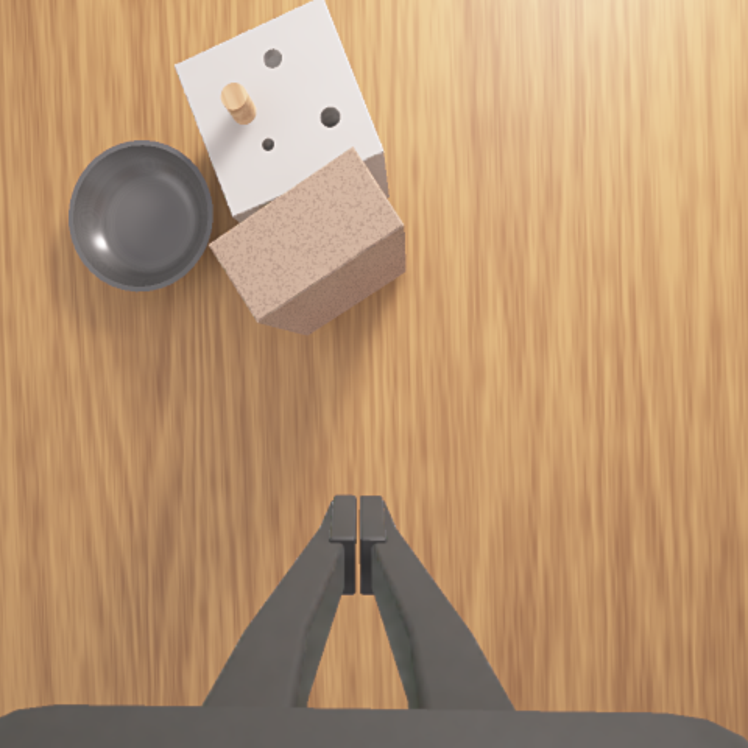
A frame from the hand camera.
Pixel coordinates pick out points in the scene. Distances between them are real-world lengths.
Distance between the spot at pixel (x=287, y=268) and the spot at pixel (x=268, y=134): 8.4cm
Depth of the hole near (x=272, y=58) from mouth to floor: 0.6cm
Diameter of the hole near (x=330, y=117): 1.0cm
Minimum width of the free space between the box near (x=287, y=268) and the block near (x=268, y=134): 0.8cm
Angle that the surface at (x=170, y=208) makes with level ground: 0 deg
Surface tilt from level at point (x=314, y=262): 0 deg
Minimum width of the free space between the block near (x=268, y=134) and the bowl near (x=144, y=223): 1.8cm
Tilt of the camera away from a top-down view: 4 deg
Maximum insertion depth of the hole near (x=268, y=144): 0.9cm
